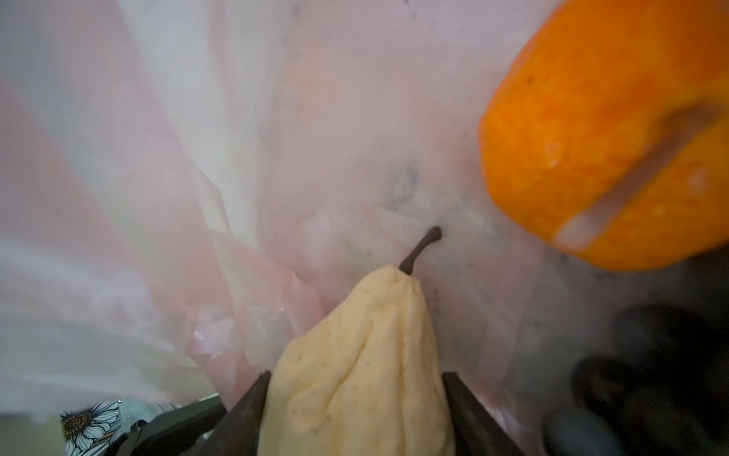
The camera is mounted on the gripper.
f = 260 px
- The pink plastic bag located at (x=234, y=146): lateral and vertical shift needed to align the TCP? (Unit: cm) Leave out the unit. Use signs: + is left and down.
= [+6.9, -6.7]
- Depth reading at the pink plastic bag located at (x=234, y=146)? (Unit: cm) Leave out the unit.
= 14.7
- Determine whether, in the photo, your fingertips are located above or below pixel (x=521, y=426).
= above
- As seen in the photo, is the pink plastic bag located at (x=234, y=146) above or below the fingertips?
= above
